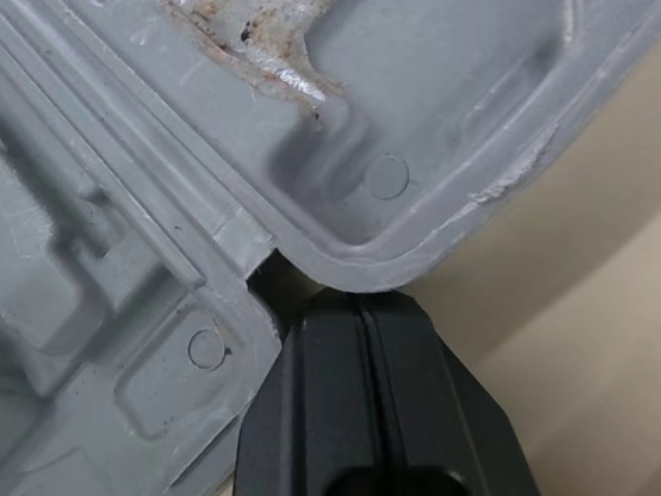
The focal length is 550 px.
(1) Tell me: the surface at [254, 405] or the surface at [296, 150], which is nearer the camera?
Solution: the surface at [254, 405]
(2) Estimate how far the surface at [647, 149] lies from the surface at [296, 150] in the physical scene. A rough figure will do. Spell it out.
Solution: six centimetres
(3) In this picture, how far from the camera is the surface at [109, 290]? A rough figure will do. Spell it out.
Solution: ten centimetres
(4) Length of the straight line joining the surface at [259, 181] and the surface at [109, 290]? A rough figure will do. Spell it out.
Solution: four centimetres
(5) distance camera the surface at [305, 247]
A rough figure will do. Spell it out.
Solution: nine centimetres
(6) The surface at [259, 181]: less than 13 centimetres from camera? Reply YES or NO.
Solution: YES
